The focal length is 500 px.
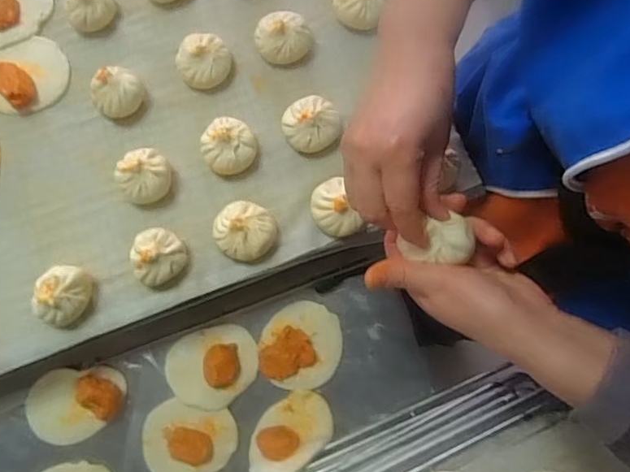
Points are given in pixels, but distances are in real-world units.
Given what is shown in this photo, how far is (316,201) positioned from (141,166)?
0.177 meters

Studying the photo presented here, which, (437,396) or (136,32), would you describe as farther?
(437,396)

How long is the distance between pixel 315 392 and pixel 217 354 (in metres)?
0.121

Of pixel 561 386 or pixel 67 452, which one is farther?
pixel 67 452

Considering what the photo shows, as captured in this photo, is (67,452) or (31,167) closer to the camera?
(31,167)

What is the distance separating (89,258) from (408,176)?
0.340 meters

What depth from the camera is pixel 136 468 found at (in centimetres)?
57.6

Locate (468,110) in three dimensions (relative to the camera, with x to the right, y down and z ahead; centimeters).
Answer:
(16.4, -13.8, 54.6)

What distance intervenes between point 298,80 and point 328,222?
164 mm

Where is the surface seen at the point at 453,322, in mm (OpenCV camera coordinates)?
(96, 59, 377)

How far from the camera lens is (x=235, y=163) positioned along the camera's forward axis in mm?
504

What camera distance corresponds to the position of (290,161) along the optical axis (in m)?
0.531

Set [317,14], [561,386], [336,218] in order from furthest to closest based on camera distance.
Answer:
[317,14] → [336,218] → [561,386]

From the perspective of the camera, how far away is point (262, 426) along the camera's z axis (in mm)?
581

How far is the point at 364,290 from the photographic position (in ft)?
2.027

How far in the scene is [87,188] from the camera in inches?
20.06

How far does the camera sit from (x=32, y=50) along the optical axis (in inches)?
20.08

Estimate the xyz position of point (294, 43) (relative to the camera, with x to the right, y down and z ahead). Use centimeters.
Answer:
(-2.2, -20.7, 51.7)

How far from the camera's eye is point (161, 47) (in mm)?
543

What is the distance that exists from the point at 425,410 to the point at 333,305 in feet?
0.476

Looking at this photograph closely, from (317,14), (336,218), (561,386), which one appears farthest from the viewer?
(317,14)

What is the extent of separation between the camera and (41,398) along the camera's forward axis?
0.549 meters

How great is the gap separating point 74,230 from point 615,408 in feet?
1.541
